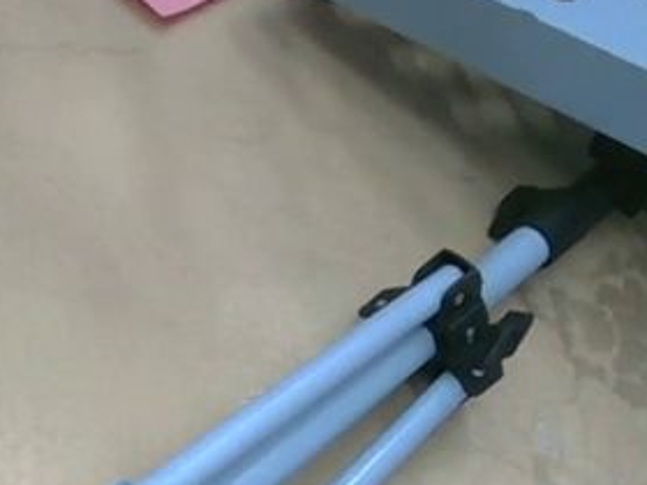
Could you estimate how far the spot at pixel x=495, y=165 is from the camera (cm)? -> 52.1 centimetres
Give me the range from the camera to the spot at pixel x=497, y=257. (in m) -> 0.433 metres
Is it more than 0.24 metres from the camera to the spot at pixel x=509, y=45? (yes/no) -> yes
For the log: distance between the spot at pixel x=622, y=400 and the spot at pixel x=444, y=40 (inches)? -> 7.2 inches
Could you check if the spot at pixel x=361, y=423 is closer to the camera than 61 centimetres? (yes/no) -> yes
